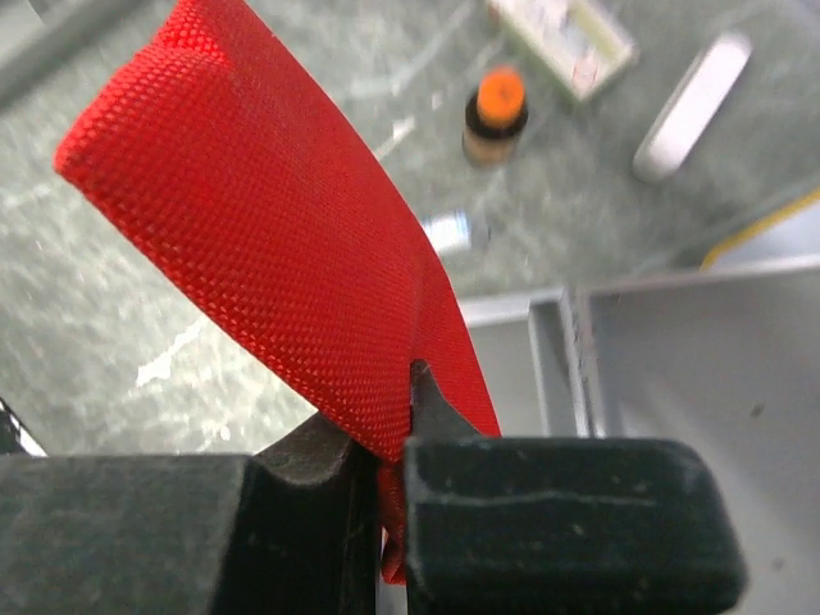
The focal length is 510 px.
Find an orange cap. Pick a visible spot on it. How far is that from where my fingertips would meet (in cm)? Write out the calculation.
Where the fingertips would meet: pixel (409, 361), depth ≈ 14.9 cm
Orange cap: pixel (502, 86), depth ≈ 31.5 cm
Forward = object depth - fingertip depth = 31.5 - 14.9 = 16.6 cm
Right of the fingertips ≈ 5.5 cm
Down from the fingertips ≈ -15.3 cm
Distance = sqrt(forward^2 + right^2 + down^2) = sqrt(16.6^2 + 5.5^2 + (-15.3)^2) = 23.2 cm
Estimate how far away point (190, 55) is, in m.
0.075
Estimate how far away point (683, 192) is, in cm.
40.3
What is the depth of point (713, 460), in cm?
28.8
